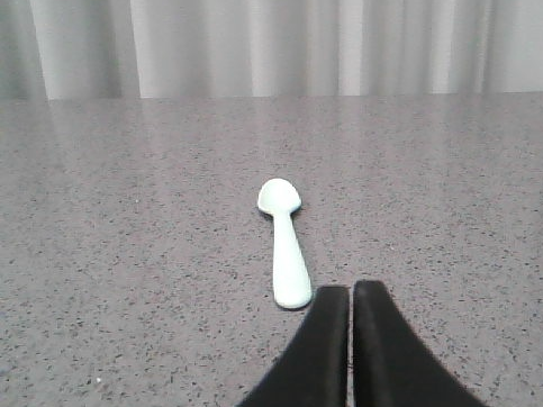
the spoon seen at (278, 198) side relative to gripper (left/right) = left
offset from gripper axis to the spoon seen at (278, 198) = left by 4.7 centimeters and down by 9.8 centimeters
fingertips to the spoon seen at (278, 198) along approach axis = 28.9 centimeters
